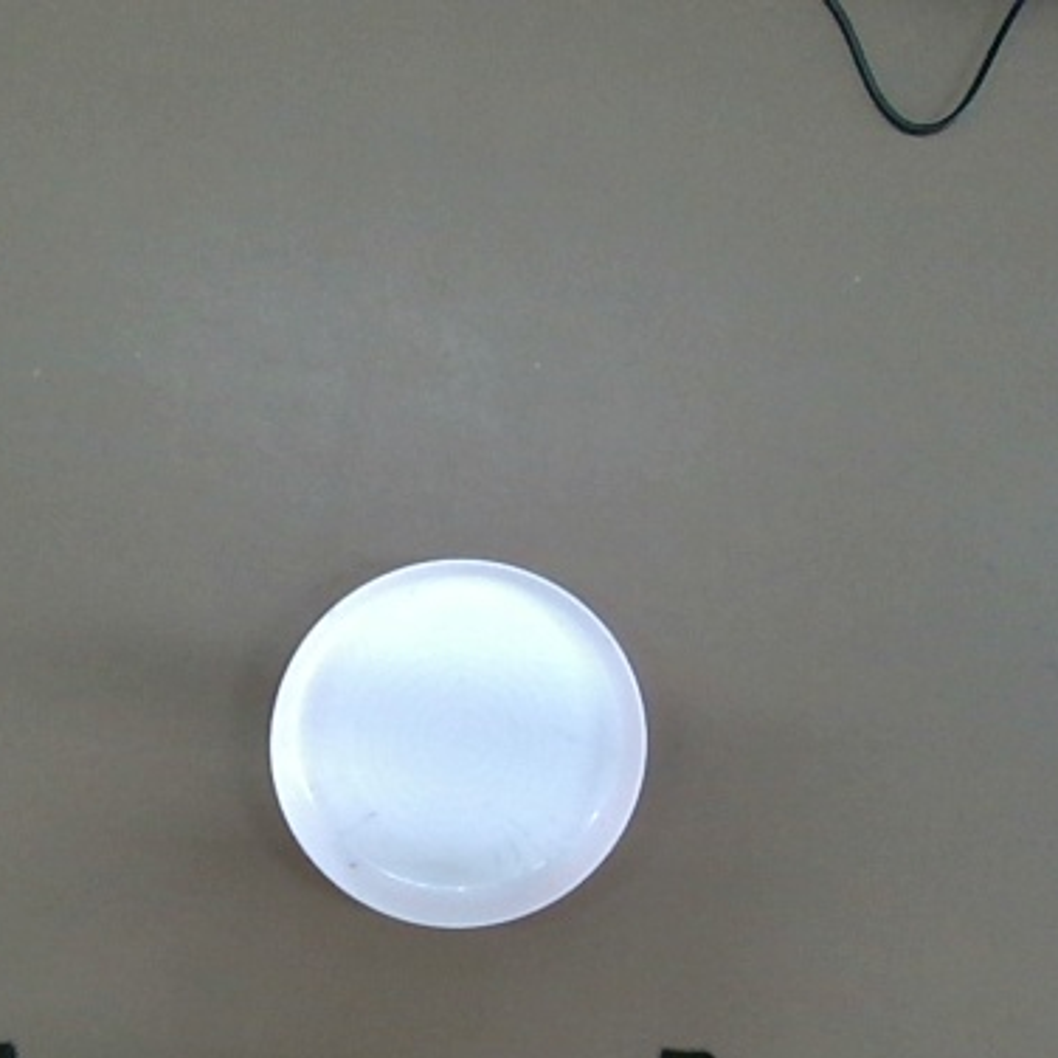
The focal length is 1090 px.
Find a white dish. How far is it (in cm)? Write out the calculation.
Position in the image: (460, 710)
Opposite edges: (271, 744), (645, 744)
Apparent size = 645 - 271 = 374 px
Actual size ≈ 18.6 cm
Distance from the camera = focal length · actual size / apparent size = 1090 · 18.6 / 374 = 54.2 cm
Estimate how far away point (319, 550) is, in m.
0.537
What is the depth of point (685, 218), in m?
0.514
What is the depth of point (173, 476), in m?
0.530
